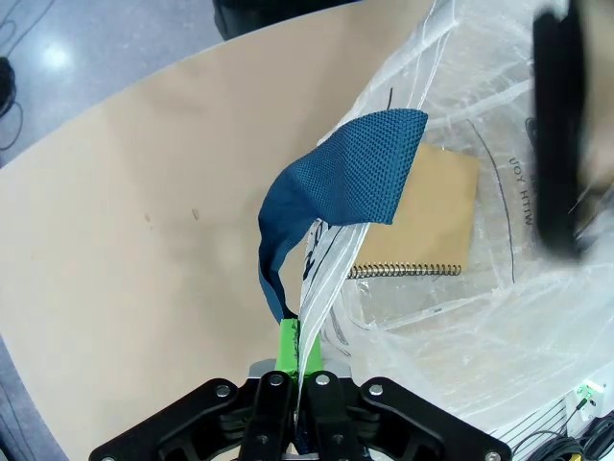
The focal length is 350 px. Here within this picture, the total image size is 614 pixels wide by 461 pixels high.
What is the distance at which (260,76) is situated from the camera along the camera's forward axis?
389mm

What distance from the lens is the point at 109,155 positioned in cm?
37.5

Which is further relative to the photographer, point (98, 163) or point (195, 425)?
point (98, 163)

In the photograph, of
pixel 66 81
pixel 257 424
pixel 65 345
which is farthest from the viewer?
pixel 66 81

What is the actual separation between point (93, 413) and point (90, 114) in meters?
0.407

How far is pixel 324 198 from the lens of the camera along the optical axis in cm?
13.3

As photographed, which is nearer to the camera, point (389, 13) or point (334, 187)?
point (334, 187)

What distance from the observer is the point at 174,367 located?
0.387 metres

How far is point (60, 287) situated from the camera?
1.217 feet

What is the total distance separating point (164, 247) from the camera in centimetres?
38.5

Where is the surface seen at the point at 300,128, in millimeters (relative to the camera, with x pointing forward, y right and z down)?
(395, -16, -144)

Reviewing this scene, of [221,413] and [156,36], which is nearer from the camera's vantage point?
[221,413]

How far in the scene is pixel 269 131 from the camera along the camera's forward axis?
1.287 feet

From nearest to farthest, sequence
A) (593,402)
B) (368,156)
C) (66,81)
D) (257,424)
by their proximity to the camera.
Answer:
(257,424)
(368,156)
(593,402)
(66,81)

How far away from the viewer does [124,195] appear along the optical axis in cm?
37.8

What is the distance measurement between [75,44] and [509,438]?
204.2cm

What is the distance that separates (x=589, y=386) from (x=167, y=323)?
2.815 feet

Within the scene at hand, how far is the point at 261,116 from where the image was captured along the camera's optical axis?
39.1 cm

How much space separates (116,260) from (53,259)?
10.4 centimetres

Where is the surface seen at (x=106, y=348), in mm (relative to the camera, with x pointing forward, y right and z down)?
(378, -267, 127)

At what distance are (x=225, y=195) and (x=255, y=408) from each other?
1.083 feet

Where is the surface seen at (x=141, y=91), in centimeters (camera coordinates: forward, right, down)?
(37.6, -22.1, -20.2)

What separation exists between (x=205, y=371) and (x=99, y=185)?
26.8 cm
